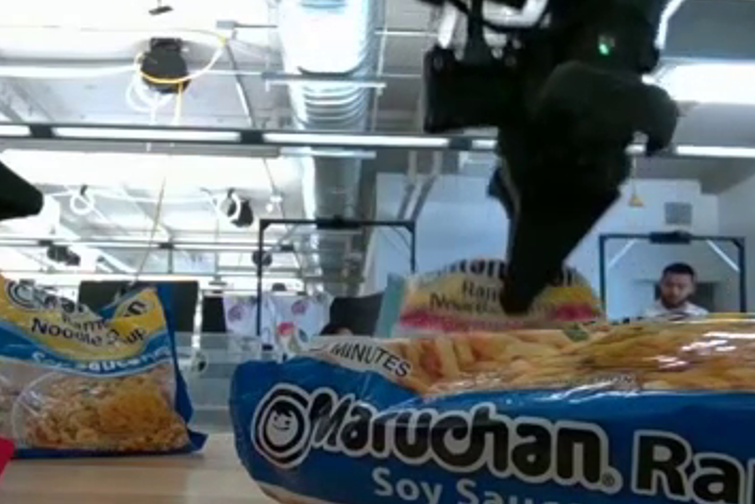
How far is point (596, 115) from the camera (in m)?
0.28
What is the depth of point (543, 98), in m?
0.28
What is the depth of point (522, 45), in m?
0.35
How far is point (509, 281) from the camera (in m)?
0.37
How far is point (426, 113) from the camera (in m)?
0.38
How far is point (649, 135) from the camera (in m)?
0.28
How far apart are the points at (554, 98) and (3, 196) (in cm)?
30.9
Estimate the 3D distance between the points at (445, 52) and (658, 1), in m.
0.12
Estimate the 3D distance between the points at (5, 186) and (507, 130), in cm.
29.3
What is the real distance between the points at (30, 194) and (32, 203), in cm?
0.5
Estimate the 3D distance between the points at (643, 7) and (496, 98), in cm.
8.4
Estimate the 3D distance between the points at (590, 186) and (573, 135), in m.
0.03
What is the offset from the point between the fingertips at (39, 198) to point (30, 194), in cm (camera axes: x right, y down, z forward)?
-0.2, -0.1, -0.6
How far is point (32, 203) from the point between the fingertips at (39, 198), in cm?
0.7
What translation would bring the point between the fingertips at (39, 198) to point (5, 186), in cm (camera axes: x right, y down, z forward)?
-1.4, -0.5, -1.2
